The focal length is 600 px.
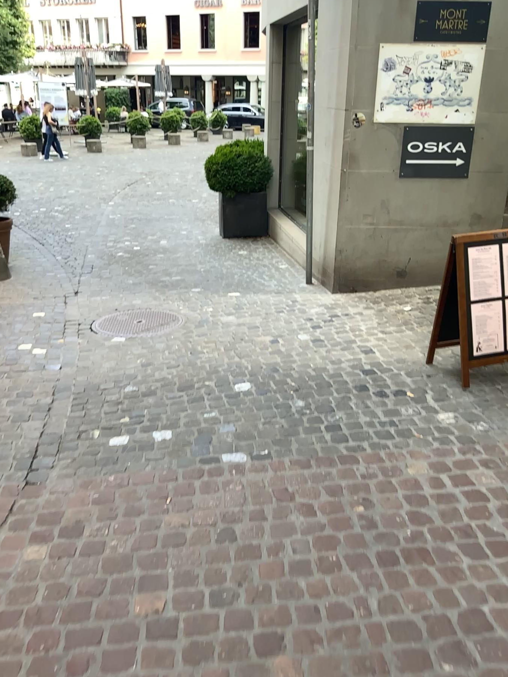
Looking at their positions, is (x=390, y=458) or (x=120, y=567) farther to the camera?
(x=390, y=458)

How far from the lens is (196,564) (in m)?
2.11

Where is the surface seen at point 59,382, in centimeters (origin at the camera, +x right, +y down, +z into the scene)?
(-117, 26, 362)

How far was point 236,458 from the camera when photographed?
2.77 meters

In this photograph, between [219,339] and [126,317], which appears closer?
[219,339]

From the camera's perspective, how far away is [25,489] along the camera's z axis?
8.48 feet

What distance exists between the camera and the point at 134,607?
1.93m

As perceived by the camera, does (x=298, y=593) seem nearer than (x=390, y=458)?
Yes

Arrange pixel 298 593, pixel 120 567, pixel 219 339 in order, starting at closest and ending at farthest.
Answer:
pixel 298 593
pixel 120 567
pixel 219 339

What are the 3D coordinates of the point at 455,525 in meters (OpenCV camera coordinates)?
(0.75, 0.70, 2.24)

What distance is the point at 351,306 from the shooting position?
16.0 ft

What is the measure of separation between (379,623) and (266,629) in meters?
0.34

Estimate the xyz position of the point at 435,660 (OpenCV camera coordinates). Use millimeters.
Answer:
(513, 909, 1695)

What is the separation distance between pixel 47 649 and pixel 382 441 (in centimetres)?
168

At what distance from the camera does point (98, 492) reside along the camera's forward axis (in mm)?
2547

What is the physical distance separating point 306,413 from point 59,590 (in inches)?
60.9

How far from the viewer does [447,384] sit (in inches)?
135

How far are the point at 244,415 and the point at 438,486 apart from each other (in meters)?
1.08

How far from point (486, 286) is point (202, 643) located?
248cm

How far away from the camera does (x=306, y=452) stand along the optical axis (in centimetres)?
279

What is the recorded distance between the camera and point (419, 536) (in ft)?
7.20

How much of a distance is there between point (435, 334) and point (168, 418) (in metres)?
1.67

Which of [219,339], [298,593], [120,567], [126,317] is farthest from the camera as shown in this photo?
[126,317]
